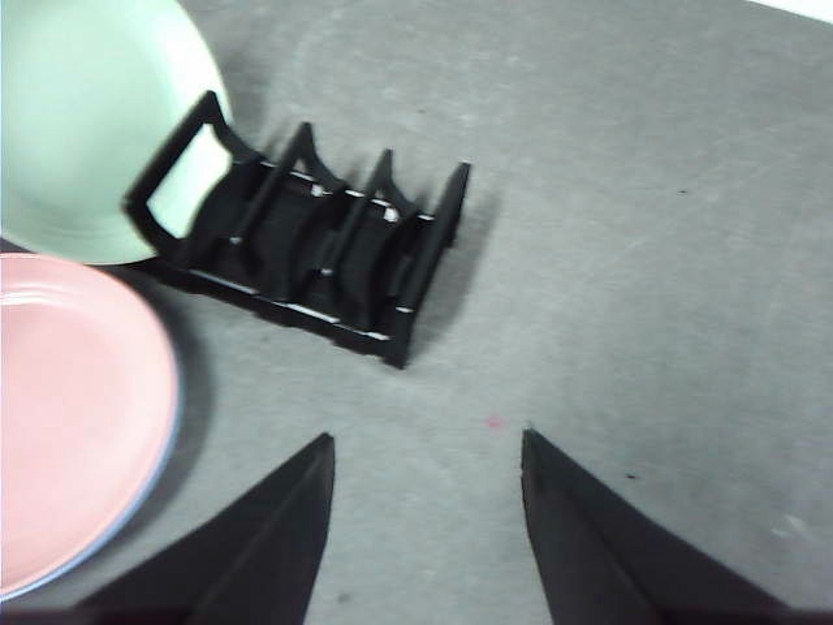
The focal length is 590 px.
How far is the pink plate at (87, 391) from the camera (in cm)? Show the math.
Actual size ≈ 16.7 cm
Opposite edges: (88, 268), (88, 554)
Size in pixels = 554 - 268 = 286 px
Depth = focal length · actual size / size in pixels = 590 · 16.7 / 286 = 34.5 cm
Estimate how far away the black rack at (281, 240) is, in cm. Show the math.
Actual size ≈ 11.8 cm
Opposite edges: (255, 312), (314, 148)
Size in pixels = √((314 - 255)² + (312 - 148)²) = 174 px
Depth = focal length · actual size / size in pixels = 590 · 11.8 / 174 = 40.0 cm
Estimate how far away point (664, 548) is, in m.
0.077
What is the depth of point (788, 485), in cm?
37.2
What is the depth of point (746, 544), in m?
0.353
